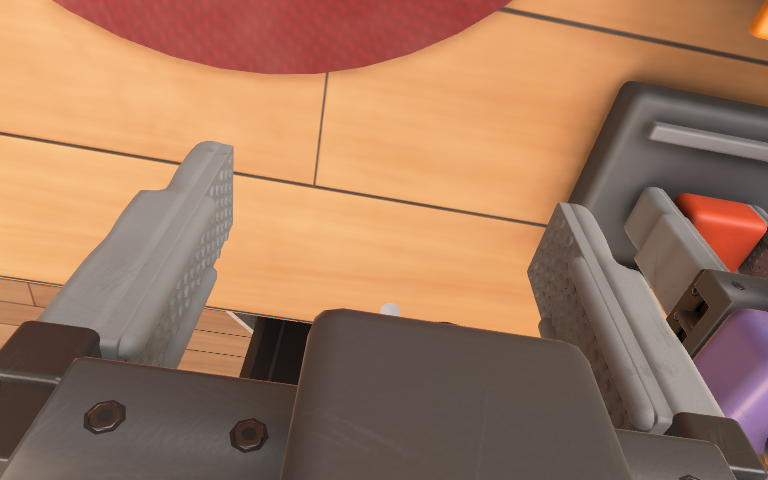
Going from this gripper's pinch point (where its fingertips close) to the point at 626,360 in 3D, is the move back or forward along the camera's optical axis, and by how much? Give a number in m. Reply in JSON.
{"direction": "back", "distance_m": 0.053}

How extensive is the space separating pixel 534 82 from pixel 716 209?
112mm

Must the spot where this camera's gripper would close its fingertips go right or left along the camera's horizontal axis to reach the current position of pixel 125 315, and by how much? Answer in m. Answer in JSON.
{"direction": "left", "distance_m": 0.047}

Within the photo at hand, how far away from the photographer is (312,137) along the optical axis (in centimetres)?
30.1

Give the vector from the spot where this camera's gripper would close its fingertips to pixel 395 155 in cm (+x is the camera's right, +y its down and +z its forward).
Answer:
(0.5, -4.2, 14.9)

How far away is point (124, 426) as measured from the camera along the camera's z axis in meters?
0.064

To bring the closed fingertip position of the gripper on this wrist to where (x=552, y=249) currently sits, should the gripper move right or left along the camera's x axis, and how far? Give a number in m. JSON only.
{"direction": "right", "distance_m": 0.047}

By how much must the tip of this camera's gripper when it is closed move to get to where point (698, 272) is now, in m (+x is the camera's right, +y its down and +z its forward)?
(0.131, 0.022, 0.061)

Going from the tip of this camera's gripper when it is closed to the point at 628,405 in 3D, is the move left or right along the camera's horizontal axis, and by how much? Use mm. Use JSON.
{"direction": "right", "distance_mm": 44}

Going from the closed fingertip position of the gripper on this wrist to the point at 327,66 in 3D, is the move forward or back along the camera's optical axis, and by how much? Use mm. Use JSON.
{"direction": "forward", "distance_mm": 114}

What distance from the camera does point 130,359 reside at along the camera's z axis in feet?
0.298

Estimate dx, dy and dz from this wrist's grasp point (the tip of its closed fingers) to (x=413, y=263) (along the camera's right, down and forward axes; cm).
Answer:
(1.8, 2.4, 19.7)

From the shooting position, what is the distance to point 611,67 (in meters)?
0.273

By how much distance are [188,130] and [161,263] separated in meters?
0.221

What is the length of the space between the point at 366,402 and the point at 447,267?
31.2cm

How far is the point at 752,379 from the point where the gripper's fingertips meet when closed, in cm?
13.3

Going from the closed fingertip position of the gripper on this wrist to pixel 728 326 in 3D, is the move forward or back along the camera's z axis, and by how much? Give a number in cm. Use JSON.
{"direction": "forward", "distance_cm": 2.8}

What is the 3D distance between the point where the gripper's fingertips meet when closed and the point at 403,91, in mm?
145

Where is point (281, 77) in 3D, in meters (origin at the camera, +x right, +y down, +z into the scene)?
(-0.056, -0.088, 0.281)

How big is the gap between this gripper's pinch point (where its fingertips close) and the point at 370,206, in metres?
0.171
